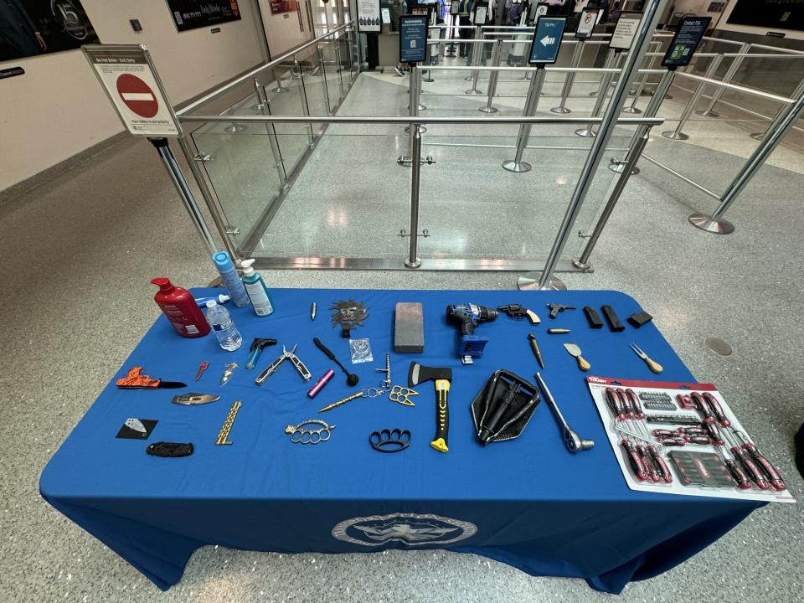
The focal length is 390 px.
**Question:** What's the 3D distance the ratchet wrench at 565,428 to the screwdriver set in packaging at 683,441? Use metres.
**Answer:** 0.302 m.

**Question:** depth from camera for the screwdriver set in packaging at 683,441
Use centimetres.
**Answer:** 104.0 cm.

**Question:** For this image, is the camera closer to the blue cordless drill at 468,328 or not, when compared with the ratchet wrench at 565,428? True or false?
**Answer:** False.

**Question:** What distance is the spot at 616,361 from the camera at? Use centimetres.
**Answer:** 126.1 cm.

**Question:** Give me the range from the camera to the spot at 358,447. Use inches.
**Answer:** 41.5 in.

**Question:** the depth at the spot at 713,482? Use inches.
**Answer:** 38.0 in.

